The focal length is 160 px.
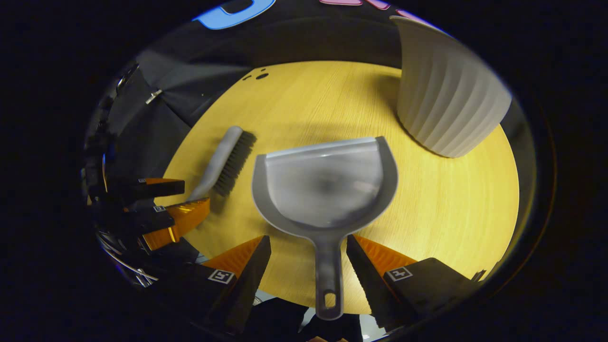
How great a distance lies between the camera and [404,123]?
0.617 feet

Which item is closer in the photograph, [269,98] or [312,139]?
[312,139]

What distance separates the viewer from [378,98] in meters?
0.240

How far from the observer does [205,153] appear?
300 mm

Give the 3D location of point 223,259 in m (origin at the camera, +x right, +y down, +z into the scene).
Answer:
(-0.059, 0.069, 0.082)

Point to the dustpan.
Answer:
[327, 190]

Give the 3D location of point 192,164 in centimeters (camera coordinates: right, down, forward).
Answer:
(-28.3, -3.0, 30.4)

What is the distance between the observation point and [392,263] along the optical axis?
7.3cm

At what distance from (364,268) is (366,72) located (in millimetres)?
443

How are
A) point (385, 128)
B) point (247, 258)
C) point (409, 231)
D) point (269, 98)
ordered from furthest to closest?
point (269, 98), point (385, 128), point (409, 231), point (247, 258)

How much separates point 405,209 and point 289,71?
0.488 m

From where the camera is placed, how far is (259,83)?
0.377 meters

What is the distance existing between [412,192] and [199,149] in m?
0.453

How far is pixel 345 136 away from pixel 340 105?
0.275 ft

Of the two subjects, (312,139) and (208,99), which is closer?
(312,139)

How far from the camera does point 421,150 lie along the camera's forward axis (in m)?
0.182

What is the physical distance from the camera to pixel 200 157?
0.988 ft

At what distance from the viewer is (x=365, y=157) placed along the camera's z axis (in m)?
0.192
